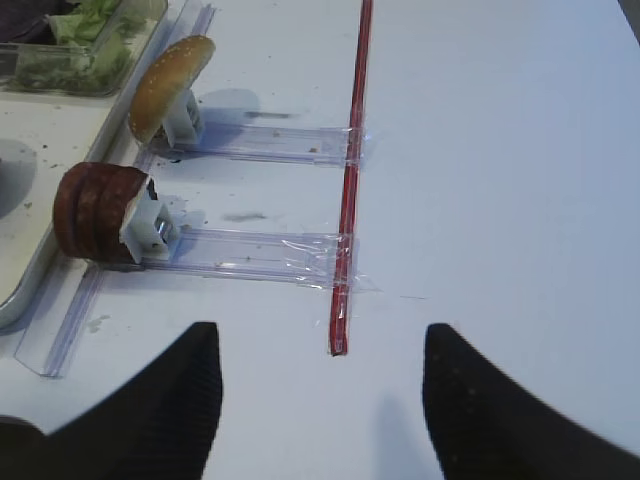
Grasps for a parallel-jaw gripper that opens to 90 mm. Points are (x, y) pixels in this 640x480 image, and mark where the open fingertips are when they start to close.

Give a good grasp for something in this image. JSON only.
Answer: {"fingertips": [[42, 255], [176, 191]]}

